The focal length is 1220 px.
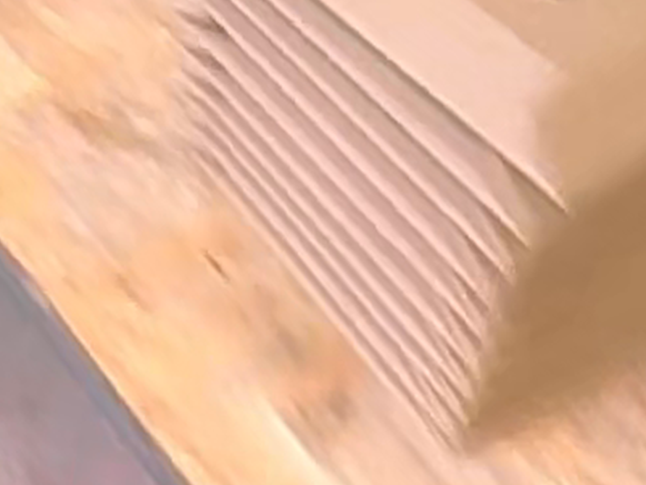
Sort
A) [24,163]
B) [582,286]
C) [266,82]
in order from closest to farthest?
[582,286], [266,82], [24,163]

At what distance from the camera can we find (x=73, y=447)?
1621 mm

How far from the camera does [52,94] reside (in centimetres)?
90.4

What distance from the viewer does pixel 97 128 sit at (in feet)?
2.905

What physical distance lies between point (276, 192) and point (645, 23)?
273mm

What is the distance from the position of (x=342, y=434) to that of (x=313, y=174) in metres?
0.159

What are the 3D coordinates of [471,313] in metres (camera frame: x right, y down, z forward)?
(0.078, 0.037, 0.674)

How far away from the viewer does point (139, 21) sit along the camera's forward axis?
963 millimetres

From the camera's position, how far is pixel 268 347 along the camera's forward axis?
78.6 centimetres

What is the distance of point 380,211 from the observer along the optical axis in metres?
0.716

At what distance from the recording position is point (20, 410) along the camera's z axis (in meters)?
1.643

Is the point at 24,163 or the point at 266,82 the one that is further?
the point at 24,163

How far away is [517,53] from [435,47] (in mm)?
43

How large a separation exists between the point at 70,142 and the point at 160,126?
0.220 ft

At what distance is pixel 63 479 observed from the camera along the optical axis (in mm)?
1609

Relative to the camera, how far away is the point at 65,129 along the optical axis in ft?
2.882

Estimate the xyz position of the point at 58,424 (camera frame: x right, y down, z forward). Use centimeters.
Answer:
(-35.5, 24.3, 163.0)

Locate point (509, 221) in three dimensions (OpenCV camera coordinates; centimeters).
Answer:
(9.2, -1.2, 62.5)

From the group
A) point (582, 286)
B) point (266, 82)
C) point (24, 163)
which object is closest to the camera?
point (582, 286)

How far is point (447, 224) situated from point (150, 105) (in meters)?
0.308

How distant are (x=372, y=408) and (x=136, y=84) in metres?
0.315
